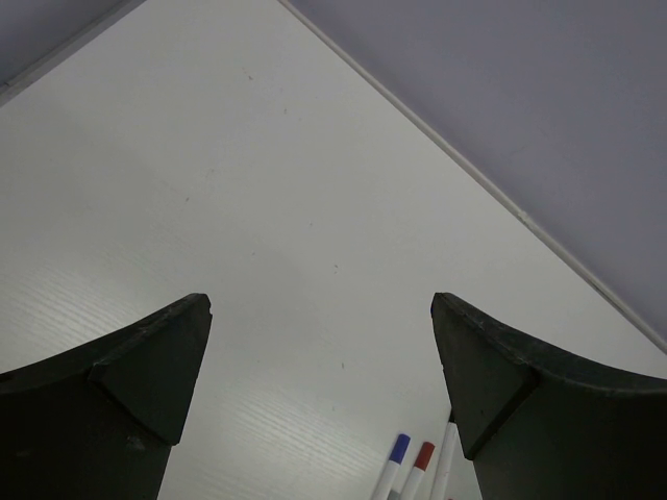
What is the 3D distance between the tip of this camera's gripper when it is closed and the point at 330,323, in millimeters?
288

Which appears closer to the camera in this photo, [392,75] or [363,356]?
[363,356]

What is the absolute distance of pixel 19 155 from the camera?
33.4cm

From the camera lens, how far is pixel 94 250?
1.118 ft

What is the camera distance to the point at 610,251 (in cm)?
66.9

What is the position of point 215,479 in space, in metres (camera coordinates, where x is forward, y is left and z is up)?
(0.337, 0.101, -0.187)

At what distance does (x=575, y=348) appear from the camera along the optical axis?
632 mm

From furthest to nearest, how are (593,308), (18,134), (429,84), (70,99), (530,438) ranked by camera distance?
(593,308) → (429,84) → (70,99) → (18,134) → (530,438)

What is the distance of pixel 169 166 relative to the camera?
0.39 metres

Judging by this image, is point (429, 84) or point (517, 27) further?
point (429, 84)

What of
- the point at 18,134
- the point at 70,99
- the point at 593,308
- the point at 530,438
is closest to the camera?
the point at 530,438

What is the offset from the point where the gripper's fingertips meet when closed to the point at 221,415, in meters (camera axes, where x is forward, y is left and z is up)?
(0.204, 0.094, -0.123)

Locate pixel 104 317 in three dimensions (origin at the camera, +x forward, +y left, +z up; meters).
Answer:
(0.331, 0.190, -0.050)

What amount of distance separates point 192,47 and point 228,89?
0.195 feet

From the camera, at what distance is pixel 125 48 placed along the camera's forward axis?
409 mm

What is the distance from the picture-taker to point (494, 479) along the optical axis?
93 millimetres

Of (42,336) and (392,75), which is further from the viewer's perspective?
(392,75)

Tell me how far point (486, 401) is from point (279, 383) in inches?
12.43

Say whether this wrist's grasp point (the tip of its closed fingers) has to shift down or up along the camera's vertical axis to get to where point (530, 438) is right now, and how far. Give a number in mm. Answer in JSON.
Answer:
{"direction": "down", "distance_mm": 18}

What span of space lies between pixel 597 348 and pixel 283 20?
2.255 ft

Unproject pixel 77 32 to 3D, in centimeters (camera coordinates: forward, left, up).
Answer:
(39.3, 25.2, 21.8)

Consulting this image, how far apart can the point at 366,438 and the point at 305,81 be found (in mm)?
423

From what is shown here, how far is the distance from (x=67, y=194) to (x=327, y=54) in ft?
1.21

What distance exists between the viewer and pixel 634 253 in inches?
25.63

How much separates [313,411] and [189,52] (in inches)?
15.86

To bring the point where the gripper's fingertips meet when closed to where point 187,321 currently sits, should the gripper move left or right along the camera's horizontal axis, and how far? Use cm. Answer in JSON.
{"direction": "left", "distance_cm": 4.1}

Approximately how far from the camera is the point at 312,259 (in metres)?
0.44
